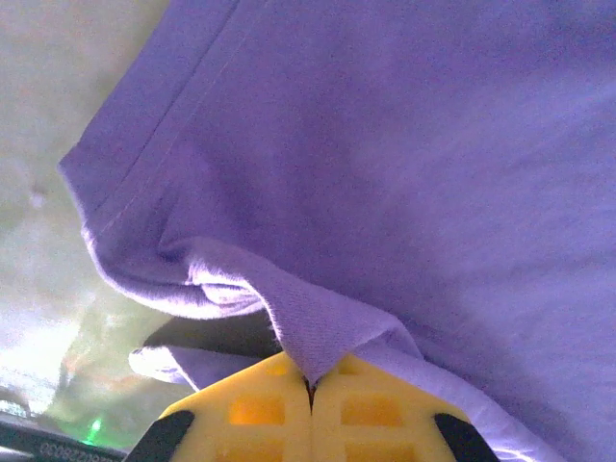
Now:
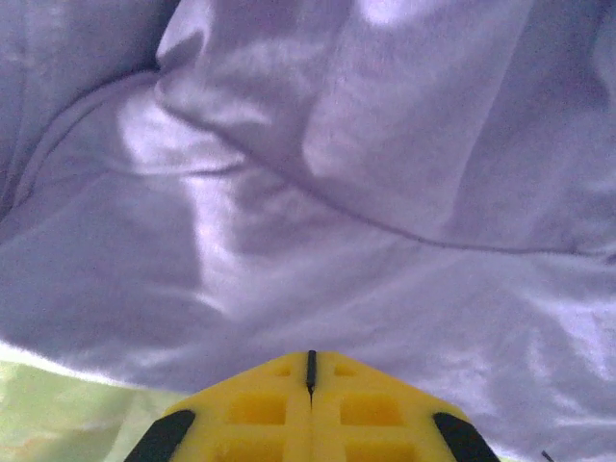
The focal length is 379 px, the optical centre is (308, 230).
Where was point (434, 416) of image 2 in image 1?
on the gripper
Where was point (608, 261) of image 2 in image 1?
out of view
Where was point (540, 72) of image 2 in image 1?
out of view
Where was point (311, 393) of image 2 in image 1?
on the gripper
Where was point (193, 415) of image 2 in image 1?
on the gripper
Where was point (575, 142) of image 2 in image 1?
out of view
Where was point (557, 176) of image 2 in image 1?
out of view
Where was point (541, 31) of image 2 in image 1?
out of view
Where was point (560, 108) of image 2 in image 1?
out of view
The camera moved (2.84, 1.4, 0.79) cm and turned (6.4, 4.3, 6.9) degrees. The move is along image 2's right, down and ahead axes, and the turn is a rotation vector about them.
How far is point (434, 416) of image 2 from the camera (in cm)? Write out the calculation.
Match in image 1: it moves with the camera, so can't triangulate
Depth by eye ≈ 6.3 cm
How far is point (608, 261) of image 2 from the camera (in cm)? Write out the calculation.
Match in image 1: out of view, so can't triangulate
Depth by eye ≈ 15.8 cm
